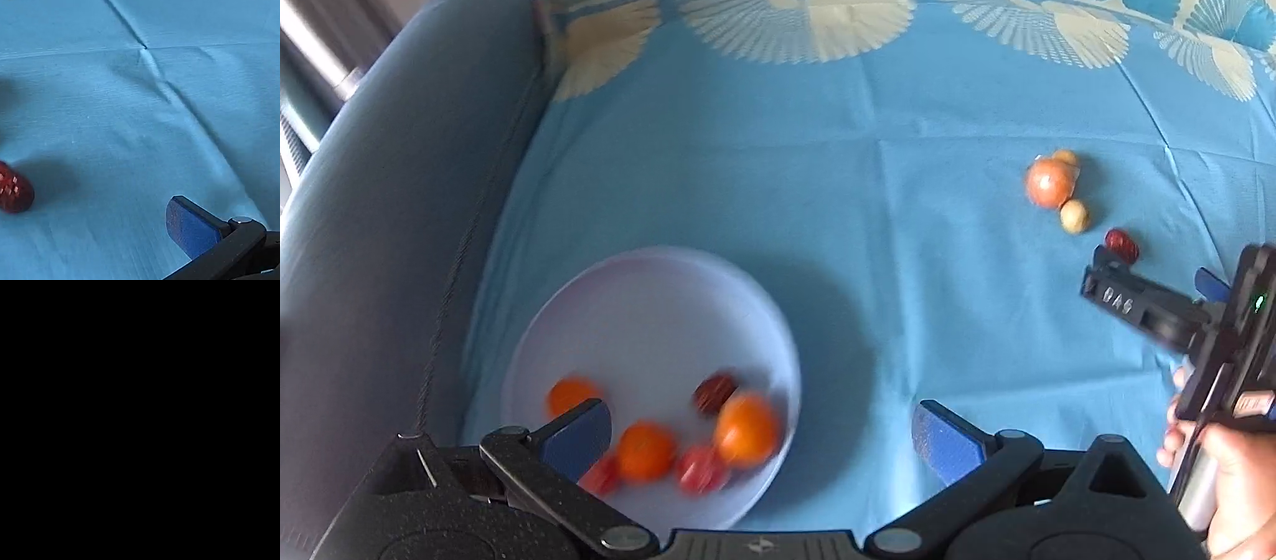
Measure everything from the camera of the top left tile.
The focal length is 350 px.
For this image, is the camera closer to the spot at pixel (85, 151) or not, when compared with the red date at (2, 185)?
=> no
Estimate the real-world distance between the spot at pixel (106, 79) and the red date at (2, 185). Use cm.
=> That's roughly 11.9 cm.
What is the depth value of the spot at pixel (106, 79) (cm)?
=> 24.7 cm, roughly.
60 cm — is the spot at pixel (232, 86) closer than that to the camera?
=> yes
